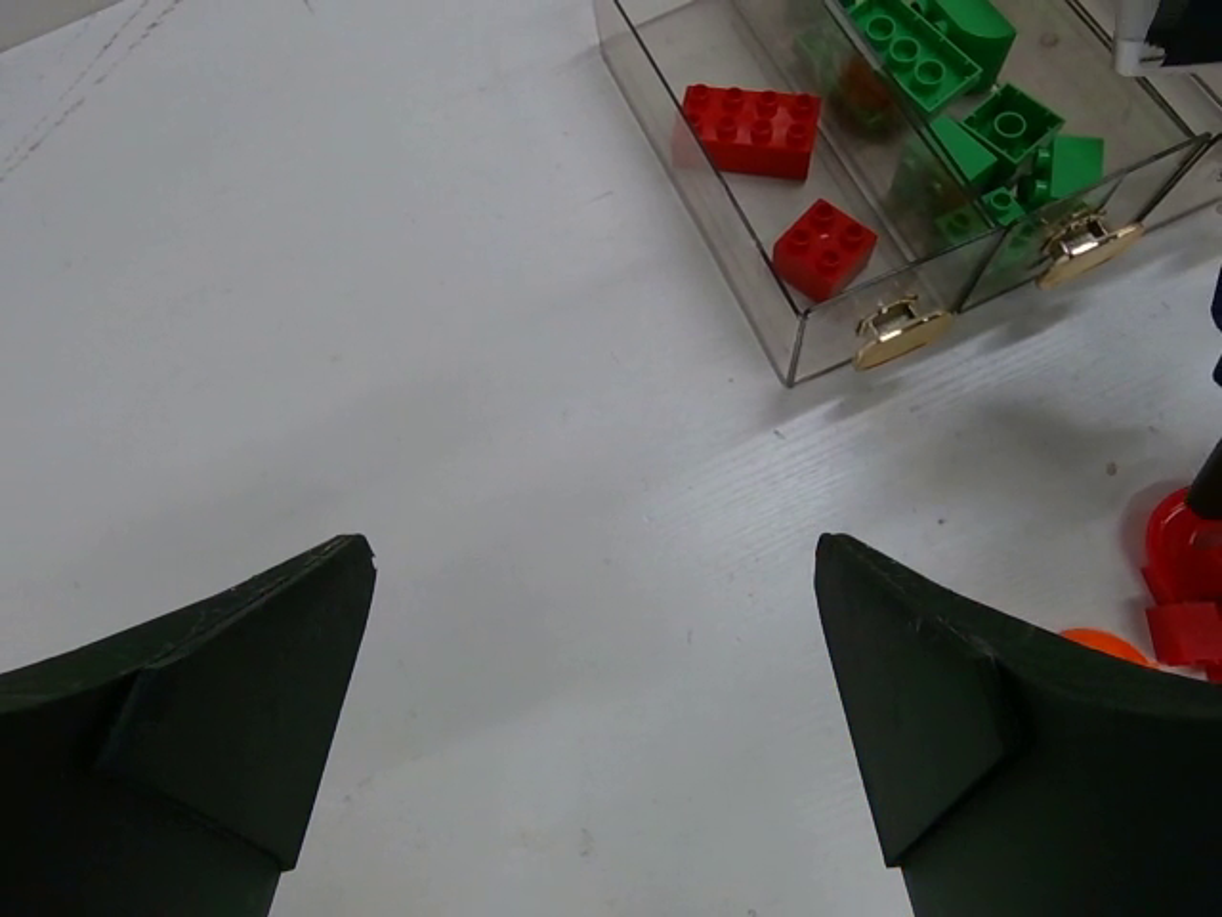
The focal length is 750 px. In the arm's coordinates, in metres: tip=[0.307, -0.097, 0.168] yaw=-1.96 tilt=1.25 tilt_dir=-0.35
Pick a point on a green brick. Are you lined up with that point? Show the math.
Green brick: pixel (1012, 123)
Where the gripper would land, going straight down: (655, 649)
Error right in the image ≈ 0.166 m
Error up in the image ≈ 0.216 m
Image right, in the arm's axes = (cos(yaw), sin(yaw)) = (cos(-1.96), sin(-1.96)) = (-0.379, -0.925)
Image up, in the arm's axes = (-sin(yaw), cos(yaw)) = (0.925, -0.379)
Move = error right × image right + error up × image up = 0.166 × (-0.379, -0.925) + 0.216 × (0.925, -0.379) = (0.137, -0.235) m
Goal = tip + move = (0.307, -0.097) + (0.137, -0.235) = (0.444, -0.332) m
Distance to move = √(0.137² + (-0.235)²) = 0.272 m
Lined up (within 0.02 m)? 0.272 ≥ 0.02, so no
